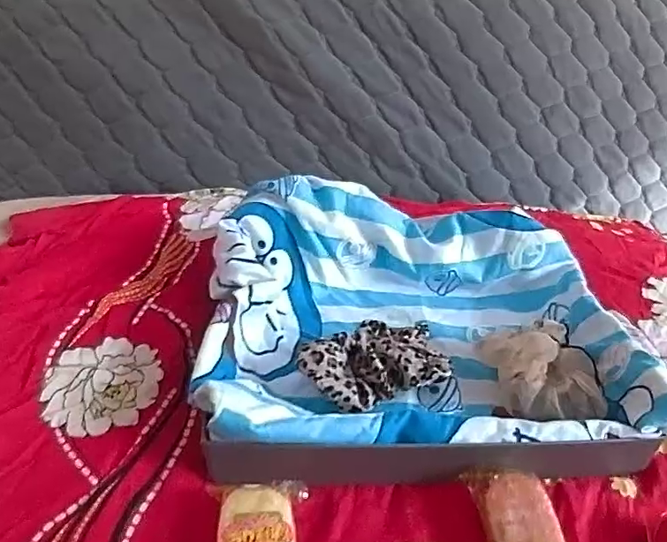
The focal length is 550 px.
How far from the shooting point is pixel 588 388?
0.334 metres

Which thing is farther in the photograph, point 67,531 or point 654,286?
point 654,286

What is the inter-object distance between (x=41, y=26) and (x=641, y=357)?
0.726 meters

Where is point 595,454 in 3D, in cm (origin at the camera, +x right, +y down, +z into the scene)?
(17.0, 10.8, 30.6)

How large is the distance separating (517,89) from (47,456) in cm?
69.1

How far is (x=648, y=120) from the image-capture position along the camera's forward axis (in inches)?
28.56

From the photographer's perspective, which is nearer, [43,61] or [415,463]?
[415,463]

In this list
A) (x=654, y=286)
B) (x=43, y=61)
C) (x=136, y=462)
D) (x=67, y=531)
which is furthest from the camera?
(x=43, y=61)

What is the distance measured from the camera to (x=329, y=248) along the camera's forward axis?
460 mm

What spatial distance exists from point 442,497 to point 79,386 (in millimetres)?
250

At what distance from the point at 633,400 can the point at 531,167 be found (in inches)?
18.79

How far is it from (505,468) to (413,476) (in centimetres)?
5.7

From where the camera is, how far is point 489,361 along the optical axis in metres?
0.366

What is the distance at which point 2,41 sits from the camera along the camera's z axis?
566mm

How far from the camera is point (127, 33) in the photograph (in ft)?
1.976

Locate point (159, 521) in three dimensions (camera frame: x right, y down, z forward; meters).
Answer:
(-0.098, 0.135, 0.269)

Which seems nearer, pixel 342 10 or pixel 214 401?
pixel 214 401

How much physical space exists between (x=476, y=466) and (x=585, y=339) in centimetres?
16.7

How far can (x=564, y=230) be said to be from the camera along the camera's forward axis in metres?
0.605

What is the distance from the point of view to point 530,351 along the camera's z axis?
35.4 cm

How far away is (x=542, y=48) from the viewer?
2.211 ft

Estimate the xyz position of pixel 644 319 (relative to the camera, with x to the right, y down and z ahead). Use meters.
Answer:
(0.305, 0.031, 0.476)

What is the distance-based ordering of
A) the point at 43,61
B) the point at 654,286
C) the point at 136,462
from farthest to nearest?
the point at 43,61 > the point at 654,286 > the point at 136,462
